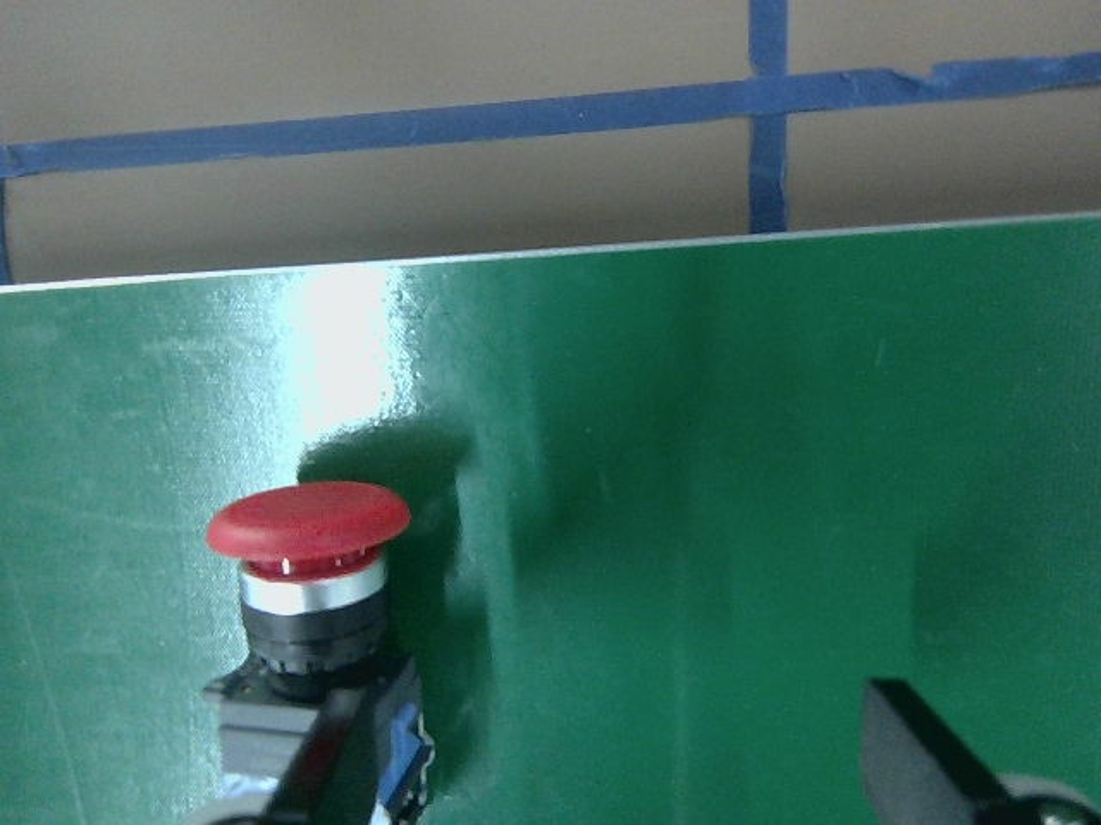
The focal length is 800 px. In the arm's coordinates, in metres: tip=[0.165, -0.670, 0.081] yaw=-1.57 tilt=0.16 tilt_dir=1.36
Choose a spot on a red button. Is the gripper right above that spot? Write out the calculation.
Red button: pixel (322, 519)
Where the gripper would land: (618, 674)
Error right in the picture ≈ -0.055 m
Error up in the picture ≈ 0.038 m
Picture right, in the arm's axes = (cos(yaw), sin(yaw)) = (cos(-1.57), sin(-1.57)) = (0.001, -1.000)
Picture up, in the arm's axes = (-sin(yaw), cos(yaw)) = (1.000, 0.001)
Move = error right × picture right + error up × picture up = -0.055 × (0.001, -1.000) + 0.038 × (1.000, 0.001) = (0.038, 0.055) m
Goal = tip + move = (0.165, -0.670) + (0.038, 0.055) = (0.203, -0.615) m
Length of the move = √(0.038² + 0.055²) = 0.067 m
Lined up (within 0.02 m)? 0.067 ≥ 0.02, so no
